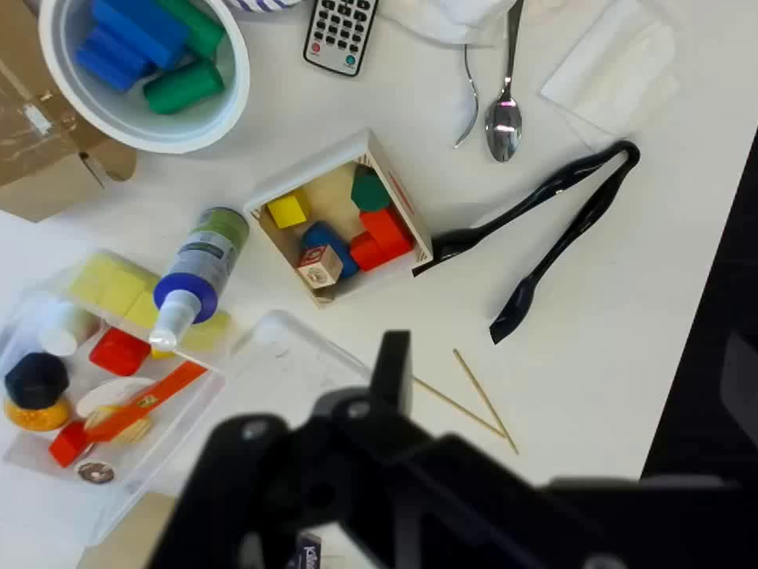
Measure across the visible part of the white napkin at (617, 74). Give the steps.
Actual span ≈ 10.5 cm
Edge pixels: (581, 38), (653, 110)
Span in the image = √((653 - 581)² + (110 - 38)²) = 102 px
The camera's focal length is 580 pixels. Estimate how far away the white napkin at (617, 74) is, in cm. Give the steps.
Depth = focal length × actual span / span in the image = 580 × 10.5 / 102 = 59.7 cm
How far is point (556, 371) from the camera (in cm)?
76.7
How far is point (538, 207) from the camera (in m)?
0.633
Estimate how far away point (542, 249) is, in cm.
66.2
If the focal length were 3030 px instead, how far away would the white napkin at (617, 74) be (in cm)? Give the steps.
Depth = focal length × actual span / span in the image = 3030 × 10.5 / 102 = 311.9 cm
